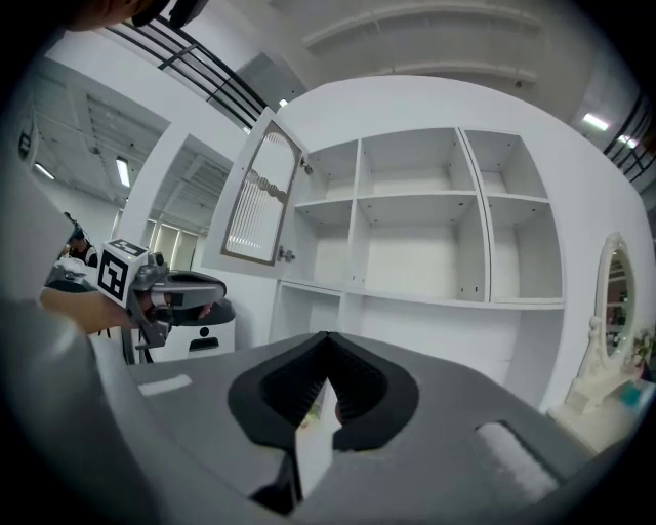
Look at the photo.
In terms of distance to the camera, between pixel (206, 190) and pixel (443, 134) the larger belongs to pixel (206, 190).
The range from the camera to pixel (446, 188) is 570 millimetres.
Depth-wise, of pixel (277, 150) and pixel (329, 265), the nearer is pixel (277, 150).
